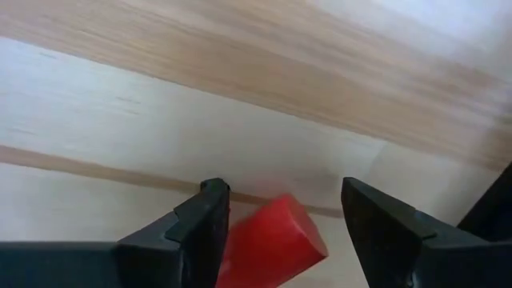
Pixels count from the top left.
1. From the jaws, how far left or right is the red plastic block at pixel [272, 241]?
left 6 millimetres
